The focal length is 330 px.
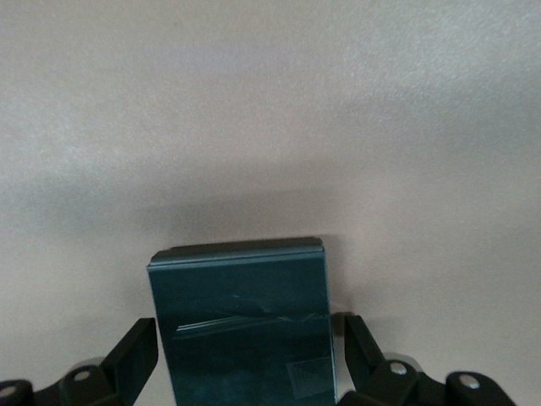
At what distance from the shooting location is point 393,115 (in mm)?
127

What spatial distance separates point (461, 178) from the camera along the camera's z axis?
0.130m

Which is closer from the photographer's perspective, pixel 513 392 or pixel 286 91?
pixel 286 91

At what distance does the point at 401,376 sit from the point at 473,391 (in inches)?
0.75

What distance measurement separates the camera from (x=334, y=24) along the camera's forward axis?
12.1 cm

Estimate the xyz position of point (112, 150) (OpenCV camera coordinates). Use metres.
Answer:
(-0.067, -0.023, 0.136)

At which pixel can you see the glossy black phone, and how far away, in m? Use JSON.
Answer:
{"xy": [241, 321], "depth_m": 0.132}

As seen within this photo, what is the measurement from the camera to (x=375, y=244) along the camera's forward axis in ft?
0.453

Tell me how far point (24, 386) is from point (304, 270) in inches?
3.79

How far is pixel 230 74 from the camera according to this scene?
12.7 cm

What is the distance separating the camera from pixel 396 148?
0.423ft

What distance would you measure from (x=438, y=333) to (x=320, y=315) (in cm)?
5.9

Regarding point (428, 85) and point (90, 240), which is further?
point (90, 240)

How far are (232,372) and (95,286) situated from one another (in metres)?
0.075

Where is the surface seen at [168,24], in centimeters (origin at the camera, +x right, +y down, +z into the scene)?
(-4.0, -6.9, 12.5)

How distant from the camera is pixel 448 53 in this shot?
0.121 meters

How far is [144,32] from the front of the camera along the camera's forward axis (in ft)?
0.413
